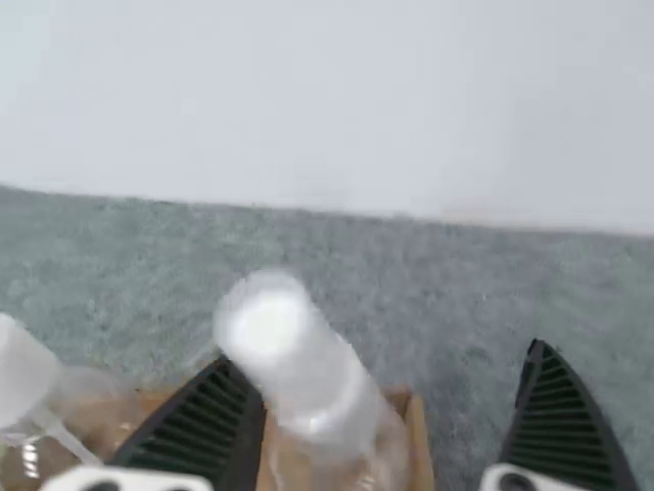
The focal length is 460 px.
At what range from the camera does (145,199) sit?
0.366m

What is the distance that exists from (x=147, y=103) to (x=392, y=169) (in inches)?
7.04

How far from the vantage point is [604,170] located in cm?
29.0

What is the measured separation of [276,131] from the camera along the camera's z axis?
12.69 inches

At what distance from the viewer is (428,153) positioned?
0.311m

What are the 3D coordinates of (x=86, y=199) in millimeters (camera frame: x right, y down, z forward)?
(-198, -37, 368)

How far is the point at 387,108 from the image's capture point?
0.294m

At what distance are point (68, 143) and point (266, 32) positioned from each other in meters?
0.200

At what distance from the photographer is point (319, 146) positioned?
0.324 meters

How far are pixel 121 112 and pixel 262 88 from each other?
0.114 metres

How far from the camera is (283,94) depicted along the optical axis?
30.1 centimetres

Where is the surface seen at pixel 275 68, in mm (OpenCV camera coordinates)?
(-37, -111, 287)

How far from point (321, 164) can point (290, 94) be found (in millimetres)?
55

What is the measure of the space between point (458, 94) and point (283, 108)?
11.3cm

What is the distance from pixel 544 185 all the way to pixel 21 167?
1.351 ft

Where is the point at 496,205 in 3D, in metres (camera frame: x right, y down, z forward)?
(0.111, -0.029, 0.321)

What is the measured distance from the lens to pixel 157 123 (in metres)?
0.337

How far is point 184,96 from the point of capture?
1.037 ft
